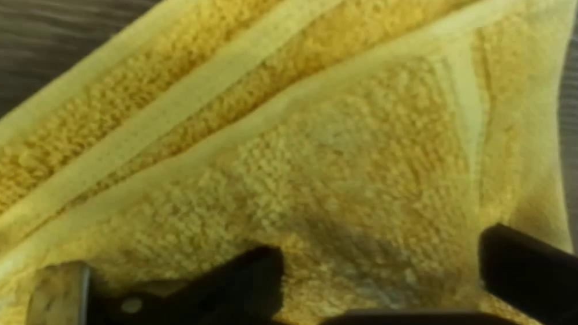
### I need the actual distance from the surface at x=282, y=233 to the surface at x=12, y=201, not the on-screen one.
2.7 inches

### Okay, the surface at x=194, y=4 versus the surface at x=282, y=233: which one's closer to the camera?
the surface at x=194, y=4

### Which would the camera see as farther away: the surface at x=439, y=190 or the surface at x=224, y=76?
the surface at x=439, y=190

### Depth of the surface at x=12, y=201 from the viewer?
4.0 inches

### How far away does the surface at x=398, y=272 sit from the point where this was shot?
5.2 inches

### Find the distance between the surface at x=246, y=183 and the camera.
4.4 inches

